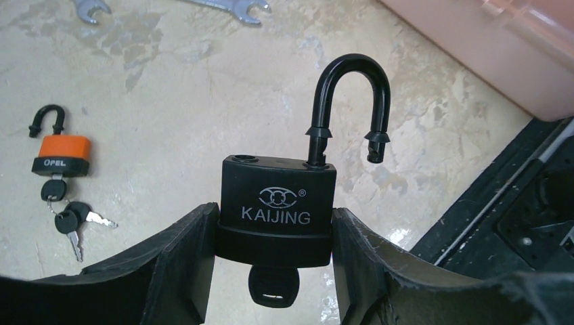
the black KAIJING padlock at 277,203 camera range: 0.130m.
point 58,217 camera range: 0.294m.
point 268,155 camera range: 0.350m.
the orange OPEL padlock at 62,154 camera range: 0.298m.
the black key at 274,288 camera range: 0.140m.
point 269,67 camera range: 0.381m.
